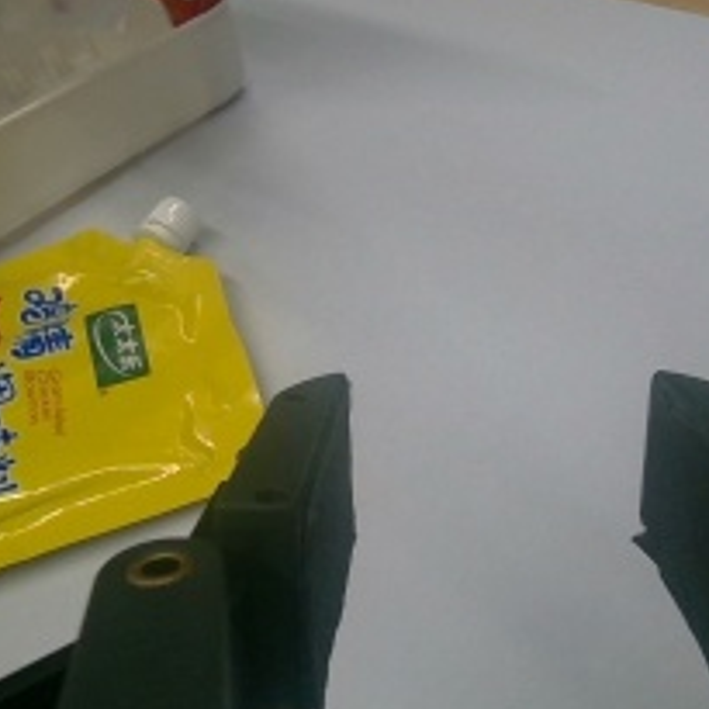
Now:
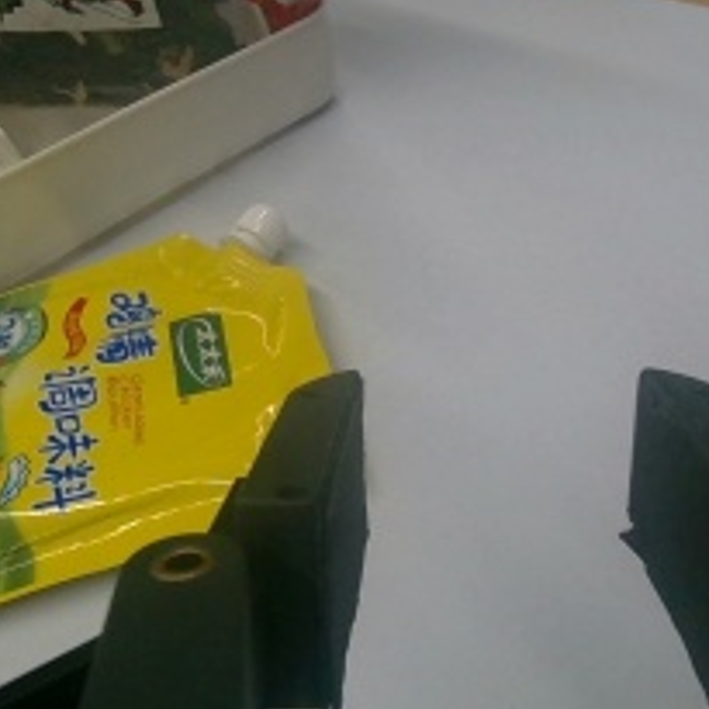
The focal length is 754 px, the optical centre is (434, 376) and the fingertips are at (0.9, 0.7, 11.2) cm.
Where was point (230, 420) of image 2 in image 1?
[150, 408]
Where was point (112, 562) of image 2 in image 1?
[36, 551]
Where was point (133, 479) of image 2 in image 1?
[54, 469]
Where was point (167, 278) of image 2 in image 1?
[81, 273]
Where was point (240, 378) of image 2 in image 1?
[158, 367]
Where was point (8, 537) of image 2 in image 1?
out of view
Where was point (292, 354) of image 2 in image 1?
[208, 342]
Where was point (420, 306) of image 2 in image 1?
[333, 290]
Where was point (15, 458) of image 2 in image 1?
out of view
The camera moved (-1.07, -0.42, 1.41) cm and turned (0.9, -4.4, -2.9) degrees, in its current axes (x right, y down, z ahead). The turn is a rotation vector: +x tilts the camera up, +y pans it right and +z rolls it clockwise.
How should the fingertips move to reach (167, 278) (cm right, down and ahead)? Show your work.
In image 1: (81, 273)
Lens distortion: small, but the point shifts too little to triangulate reliably
Depth ≈ 30.1 cm
Right of the camera = (x - centre x) · depth / focal length = (167 - 434) · 30.1 / 754 = -10.7 cm
Down from the camera = (y - centre y) · depth / focal length = (278 - 376) · 30.1 / 754 = -3.9 cm
Offset = (right, down, depth) - fingertips = (-10.7, -3.9, 30.1) - (0.9, 0.7, 11.2) = (-11.6, -4.6, 18.9) cm
If I closed now, would that point be between the fingertips? no
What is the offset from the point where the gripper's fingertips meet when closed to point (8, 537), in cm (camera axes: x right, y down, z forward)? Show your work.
In image 1: out of view, so can't triangulate
Depth ≈ 23.1 cm
Right of the camera ≈ -13.2 cm
Down from the camera ≈ 5.0 cm
Offset = (right, down, depth) - fingertips = (-13.2, 5.0, 23.1) - (0.9, 0.7, 11.2) = (-14.1, 4.3, 11.9) cm
If I closed now, would that point be between the fingertips? no
